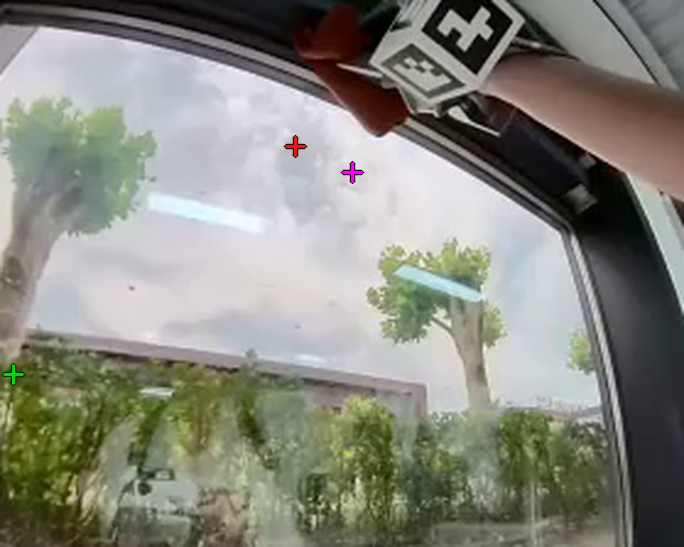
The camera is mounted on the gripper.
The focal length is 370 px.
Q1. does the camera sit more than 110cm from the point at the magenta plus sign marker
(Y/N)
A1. N

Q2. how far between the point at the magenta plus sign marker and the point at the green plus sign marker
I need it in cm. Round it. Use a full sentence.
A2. The actual distance between the point at the magenta plus sign marker and the point at the green plus sign marker is close to 38cm.

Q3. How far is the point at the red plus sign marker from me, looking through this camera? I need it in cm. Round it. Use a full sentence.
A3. Looking through the camera, the point at the red plus sign marker is about 41cm away.

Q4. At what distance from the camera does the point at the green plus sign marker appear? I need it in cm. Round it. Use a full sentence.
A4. The point at the green plus sign marker appears at a camera distance of 20cm.

